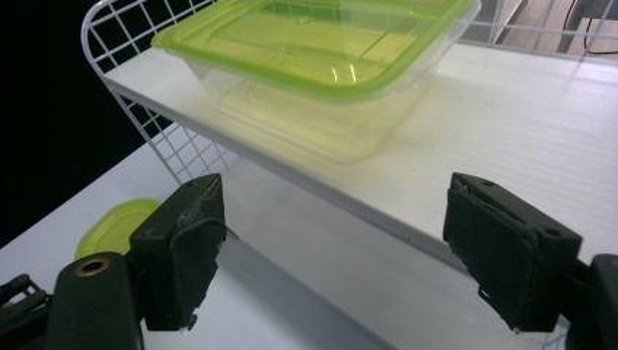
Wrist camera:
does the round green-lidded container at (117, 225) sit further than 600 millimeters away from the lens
no
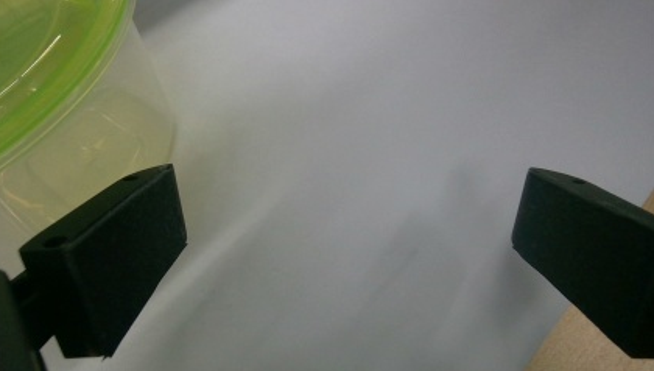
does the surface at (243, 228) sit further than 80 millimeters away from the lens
yes
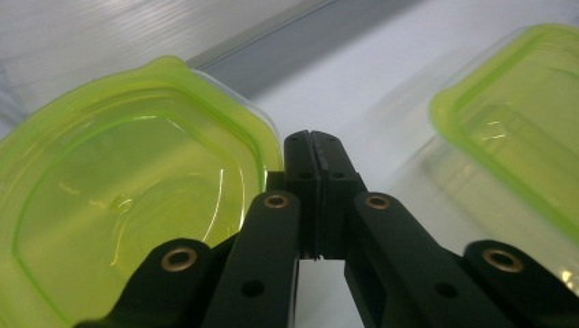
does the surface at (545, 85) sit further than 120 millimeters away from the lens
yes
